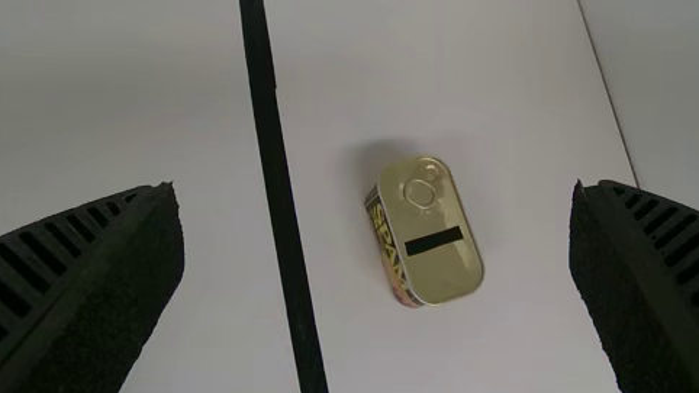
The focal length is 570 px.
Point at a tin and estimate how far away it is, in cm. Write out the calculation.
Pixel: (422, 232)
Edge pixels: (398, 160), (445, 302)
Apparent span = √((445 − 398)² + (302 − 160)²) = 150 px
True span ≈ 10.1 cm
Depth = focal length × true span / apparent span = 570 × 10.1 / 150 = 38.4 cm
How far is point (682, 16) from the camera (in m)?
0.451
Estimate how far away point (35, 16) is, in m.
0.398
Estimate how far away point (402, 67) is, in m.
0.475
